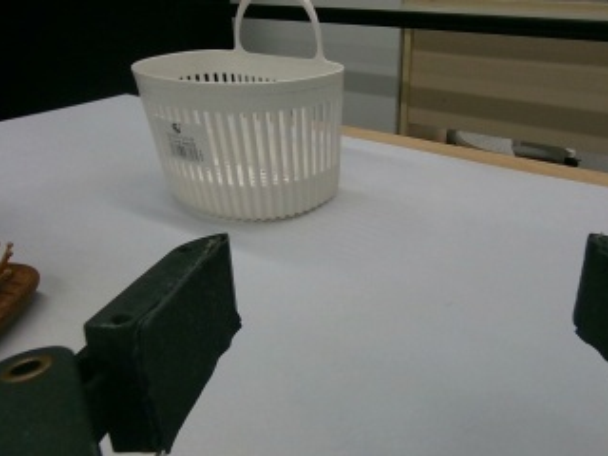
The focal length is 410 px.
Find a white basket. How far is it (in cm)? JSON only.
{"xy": [244, 107], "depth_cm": 25.6}
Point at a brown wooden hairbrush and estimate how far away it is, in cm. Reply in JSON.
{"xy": [0, 280], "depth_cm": 20.9}
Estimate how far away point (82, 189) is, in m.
0.35
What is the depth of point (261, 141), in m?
0.27
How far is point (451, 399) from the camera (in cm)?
17.6
